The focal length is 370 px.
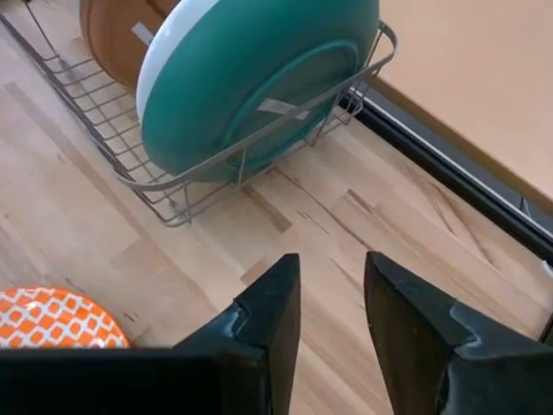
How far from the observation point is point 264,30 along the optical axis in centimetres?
23.6

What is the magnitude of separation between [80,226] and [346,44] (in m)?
0.329

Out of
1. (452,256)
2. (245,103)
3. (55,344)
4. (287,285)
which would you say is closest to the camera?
(287,285)

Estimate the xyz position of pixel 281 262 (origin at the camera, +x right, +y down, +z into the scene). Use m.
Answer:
(0.002, 0.014, 0.096)

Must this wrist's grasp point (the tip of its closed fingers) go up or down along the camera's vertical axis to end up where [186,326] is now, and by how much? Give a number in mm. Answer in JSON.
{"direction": "down", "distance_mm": 100}

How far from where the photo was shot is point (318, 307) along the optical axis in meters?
0.393

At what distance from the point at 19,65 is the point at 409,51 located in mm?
563

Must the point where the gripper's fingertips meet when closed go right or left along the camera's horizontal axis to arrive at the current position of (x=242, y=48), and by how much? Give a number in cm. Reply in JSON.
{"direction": "left", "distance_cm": 3.9}

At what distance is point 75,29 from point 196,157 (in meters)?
0.397

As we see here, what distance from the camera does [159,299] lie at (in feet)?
1.265

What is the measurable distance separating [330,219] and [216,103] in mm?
226

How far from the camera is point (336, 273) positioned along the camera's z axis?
412 mm

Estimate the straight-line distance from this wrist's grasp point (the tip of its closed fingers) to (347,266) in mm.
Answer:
318

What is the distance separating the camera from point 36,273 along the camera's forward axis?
0.388m

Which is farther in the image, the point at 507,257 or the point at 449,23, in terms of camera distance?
the point at 449,23

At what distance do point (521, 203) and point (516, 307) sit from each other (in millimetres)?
149

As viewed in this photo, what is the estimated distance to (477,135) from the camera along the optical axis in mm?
517

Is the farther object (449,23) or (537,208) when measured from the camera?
(449,23)

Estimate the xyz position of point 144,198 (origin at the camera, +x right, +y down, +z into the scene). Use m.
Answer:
(-0.146, -0.010, 0.425)

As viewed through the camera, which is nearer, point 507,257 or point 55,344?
point 55,344

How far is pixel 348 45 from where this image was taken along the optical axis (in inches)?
11.60

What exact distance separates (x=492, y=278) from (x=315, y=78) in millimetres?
314

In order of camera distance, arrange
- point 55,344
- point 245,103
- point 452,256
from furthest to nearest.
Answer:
point 452,256
point 55,344
point 245,103

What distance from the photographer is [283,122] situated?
33.9 centimetres

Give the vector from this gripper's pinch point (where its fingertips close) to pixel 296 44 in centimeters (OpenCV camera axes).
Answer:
(-0.4, -13.0, 14.6)

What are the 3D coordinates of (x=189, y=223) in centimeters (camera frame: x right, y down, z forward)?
(-9.7, 1.7, 42.5)

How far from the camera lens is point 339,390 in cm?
35.8
